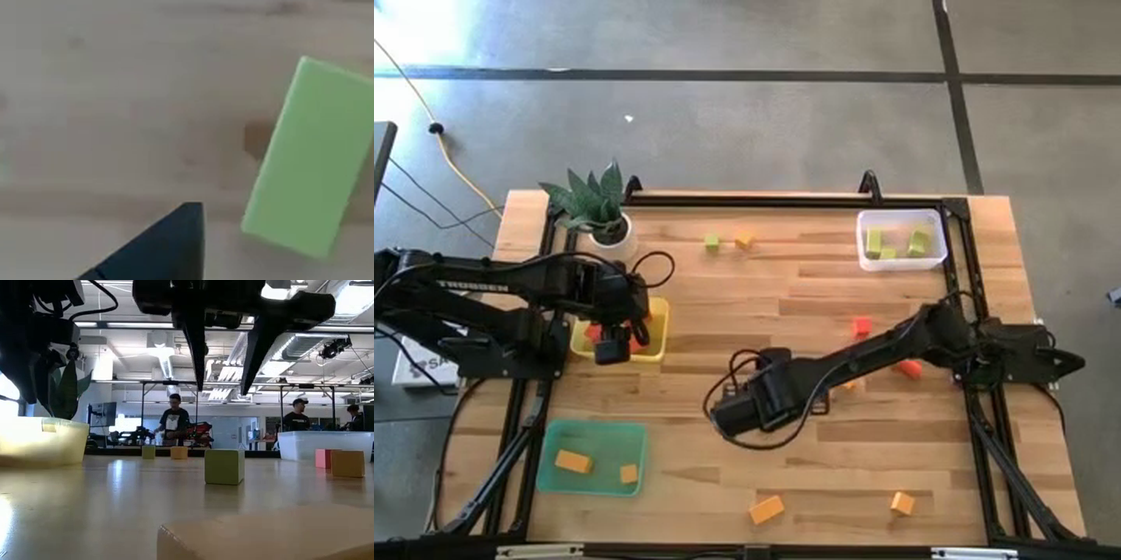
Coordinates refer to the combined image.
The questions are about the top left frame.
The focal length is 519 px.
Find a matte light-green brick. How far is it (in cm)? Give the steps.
Pixel: (315, 158)
Edges: (282, 245), (346, 71)
Apparent size = √((346 − 282)² + (245 − 71)²) = 185 px
Real size ≈ 6.1 cm
Distance from the camera = focal length × real size ÷ apparent size = 519 × 6.1 ÷ 185 = 17.1 cm
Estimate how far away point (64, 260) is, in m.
0.208
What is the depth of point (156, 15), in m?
0.191
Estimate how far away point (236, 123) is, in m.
0.195
